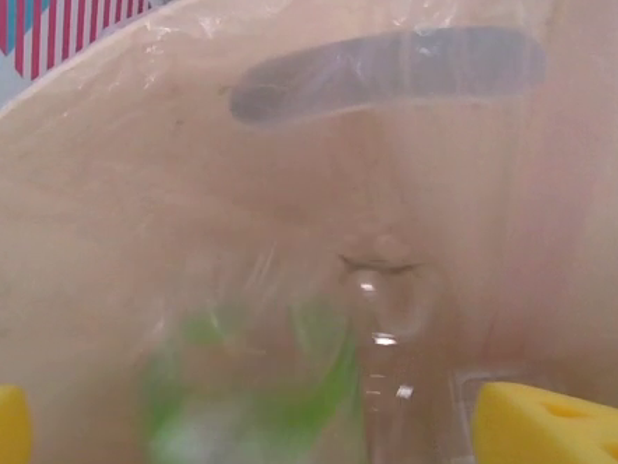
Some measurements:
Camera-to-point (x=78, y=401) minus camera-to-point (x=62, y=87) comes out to five centimetres.
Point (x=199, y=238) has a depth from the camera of nineteen centimetres.
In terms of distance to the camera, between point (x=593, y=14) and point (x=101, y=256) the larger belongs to point (x=101, y=256).
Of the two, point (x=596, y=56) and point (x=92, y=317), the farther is point (x=92, y=317).
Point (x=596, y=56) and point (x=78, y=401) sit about eighteen centimetres from each other.
